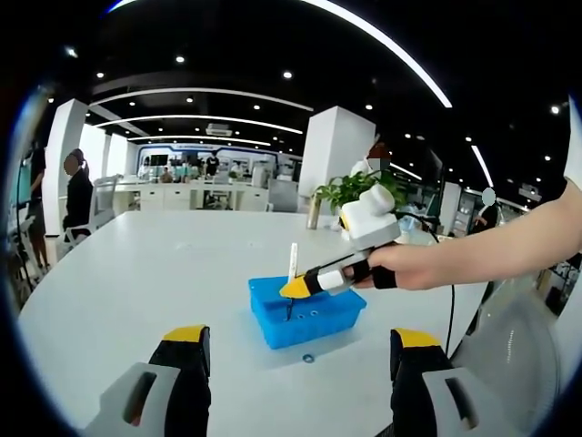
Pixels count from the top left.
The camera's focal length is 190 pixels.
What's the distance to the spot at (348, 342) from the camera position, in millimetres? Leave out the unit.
267

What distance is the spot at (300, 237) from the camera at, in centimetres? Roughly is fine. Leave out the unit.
78

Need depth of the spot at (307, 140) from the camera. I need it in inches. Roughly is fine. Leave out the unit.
135

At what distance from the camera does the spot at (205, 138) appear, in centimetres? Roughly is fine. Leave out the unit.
415

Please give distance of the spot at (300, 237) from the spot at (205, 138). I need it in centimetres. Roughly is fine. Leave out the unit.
499

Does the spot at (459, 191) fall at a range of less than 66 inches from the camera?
nope

